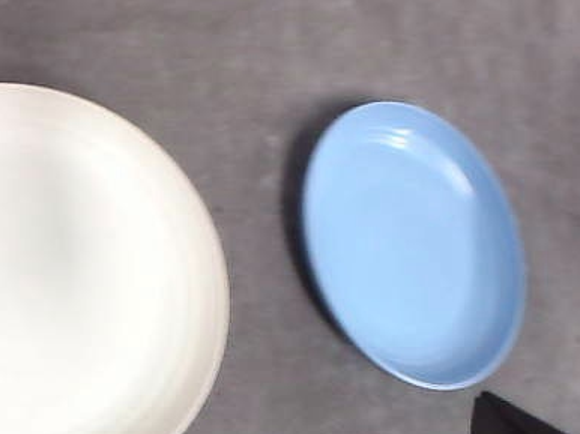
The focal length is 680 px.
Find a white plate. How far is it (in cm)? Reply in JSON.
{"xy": [6, 254], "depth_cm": 34.5}
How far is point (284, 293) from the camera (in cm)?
42.8
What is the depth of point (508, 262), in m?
0.512
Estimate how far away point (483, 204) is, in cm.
52.3
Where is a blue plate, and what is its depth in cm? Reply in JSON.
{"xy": [413, 244], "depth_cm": 48.8}
